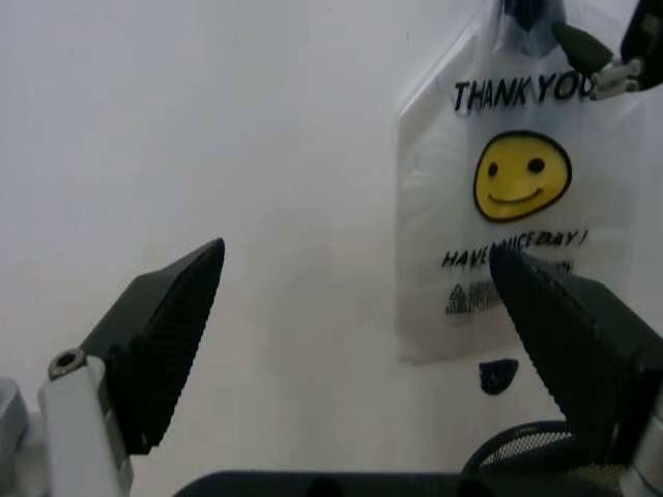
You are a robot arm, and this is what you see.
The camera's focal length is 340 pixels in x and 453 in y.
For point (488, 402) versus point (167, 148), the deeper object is point (488, 402).
